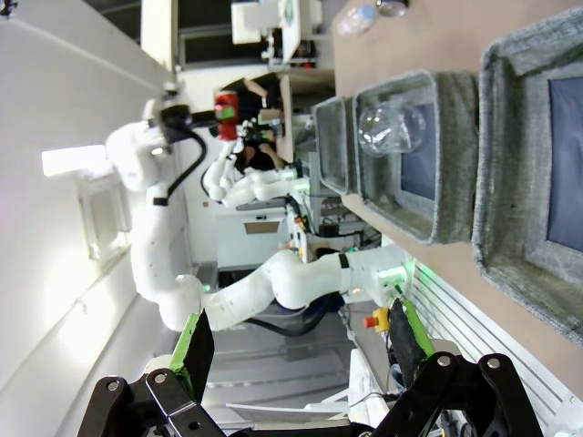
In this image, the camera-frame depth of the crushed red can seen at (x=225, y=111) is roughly 2.5 ft.
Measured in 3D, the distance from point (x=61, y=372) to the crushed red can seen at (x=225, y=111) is 7.2 ft.
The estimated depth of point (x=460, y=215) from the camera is 1.2 ft.
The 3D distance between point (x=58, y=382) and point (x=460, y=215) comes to 8.2 ft.
